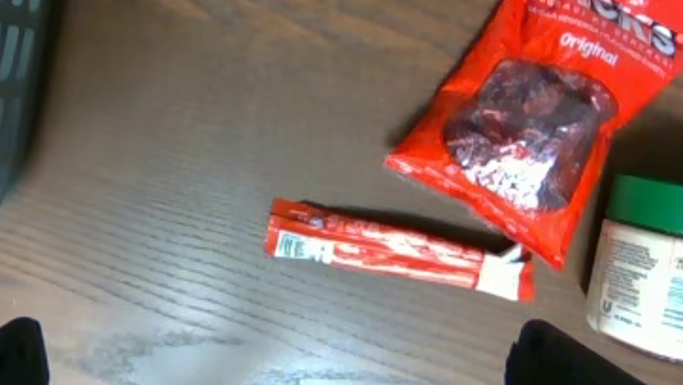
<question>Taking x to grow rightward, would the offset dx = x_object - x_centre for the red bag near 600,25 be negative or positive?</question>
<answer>positive</answer>
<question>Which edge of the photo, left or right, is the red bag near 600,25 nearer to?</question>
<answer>right</answer>
